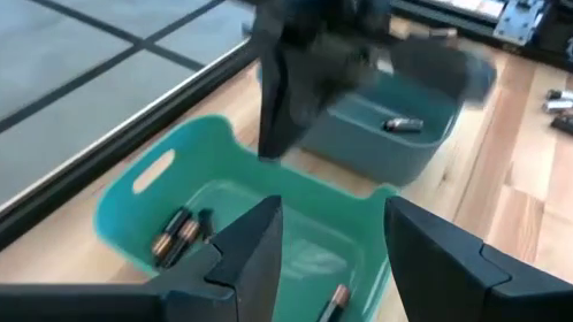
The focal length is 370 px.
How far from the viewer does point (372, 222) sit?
314 millimetres

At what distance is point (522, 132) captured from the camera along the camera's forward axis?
45.3 cm

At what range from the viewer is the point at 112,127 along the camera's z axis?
163.0 cm

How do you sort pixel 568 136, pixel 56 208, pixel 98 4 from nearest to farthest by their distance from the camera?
1. pixel 56 208
2. pixel 568 136
3. pixel 98 4

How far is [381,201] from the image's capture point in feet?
0.98

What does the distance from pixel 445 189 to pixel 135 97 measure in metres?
1.67

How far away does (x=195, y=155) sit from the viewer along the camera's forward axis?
1.143ft

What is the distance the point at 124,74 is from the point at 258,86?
1.63 metres

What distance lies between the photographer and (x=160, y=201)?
0.33 m

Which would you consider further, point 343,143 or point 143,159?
point 343,143

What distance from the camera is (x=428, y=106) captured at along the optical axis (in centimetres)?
43.2

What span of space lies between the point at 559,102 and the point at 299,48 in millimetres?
460

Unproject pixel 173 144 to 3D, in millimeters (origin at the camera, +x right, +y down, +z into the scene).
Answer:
(-97, -15, 324)

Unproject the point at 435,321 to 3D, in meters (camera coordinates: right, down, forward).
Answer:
(0.030, 0.033, 0.075)

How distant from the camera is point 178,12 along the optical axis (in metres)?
2.35

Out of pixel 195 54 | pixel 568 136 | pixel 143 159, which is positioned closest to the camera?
pixel 143 159

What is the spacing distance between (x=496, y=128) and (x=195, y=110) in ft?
1.24

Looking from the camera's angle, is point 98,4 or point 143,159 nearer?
point 143,159

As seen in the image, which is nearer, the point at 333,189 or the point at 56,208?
the point at 333,189

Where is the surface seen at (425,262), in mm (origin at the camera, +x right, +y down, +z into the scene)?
(30, 22, 78)

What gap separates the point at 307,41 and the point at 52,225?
29.4cm

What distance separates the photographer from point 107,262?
0.32 m

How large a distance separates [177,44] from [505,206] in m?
2.03
